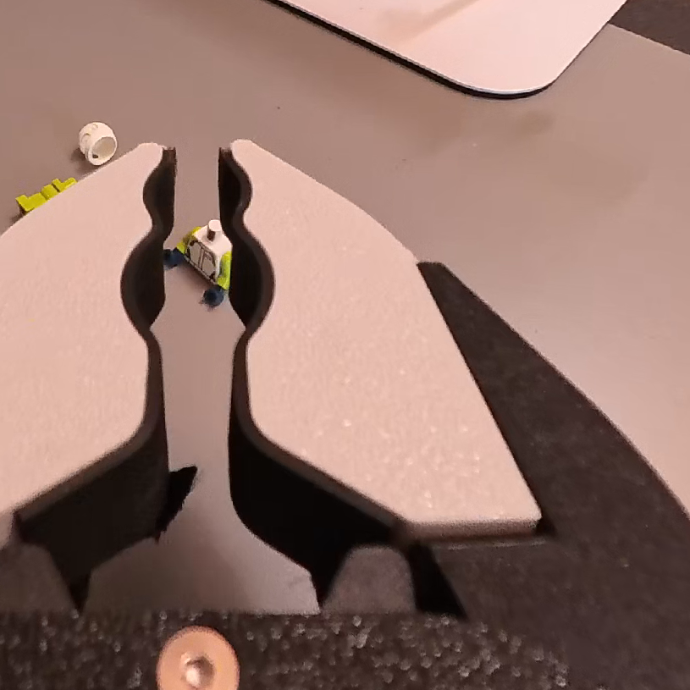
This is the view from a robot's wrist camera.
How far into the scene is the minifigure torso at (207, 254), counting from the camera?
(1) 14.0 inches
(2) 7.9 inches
2
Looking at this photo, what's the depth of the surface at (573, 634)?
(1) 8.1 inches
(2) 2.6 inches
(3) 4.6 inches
2
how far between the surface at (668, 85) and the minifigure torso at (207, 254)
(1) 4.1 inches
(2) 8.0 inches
2
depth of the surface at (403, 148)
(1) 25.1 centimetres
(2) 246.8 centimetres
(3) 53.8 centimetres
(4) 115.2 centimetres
1
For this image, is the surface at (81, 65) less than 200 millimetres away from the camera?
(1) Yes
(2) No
2
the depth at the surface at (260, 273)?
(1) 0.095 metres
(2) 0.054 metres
1
